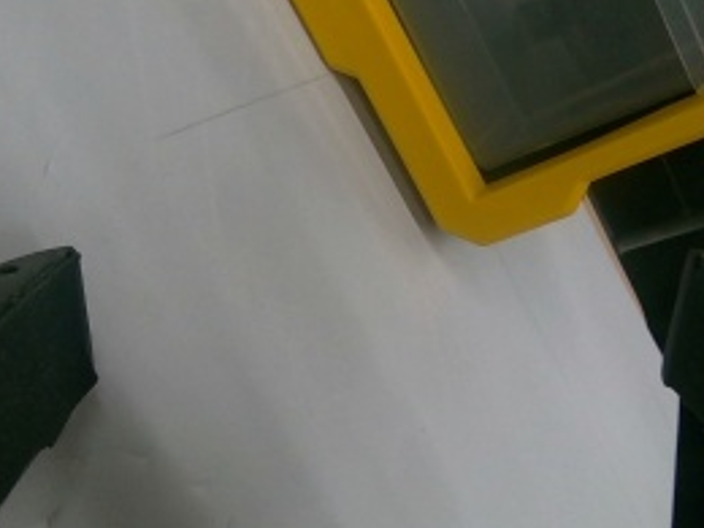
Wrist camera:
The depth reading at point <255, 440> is 128 mm.
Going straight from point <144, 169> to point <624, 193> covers 1553 mm.
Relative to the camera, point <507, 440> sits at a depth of 212 mm.
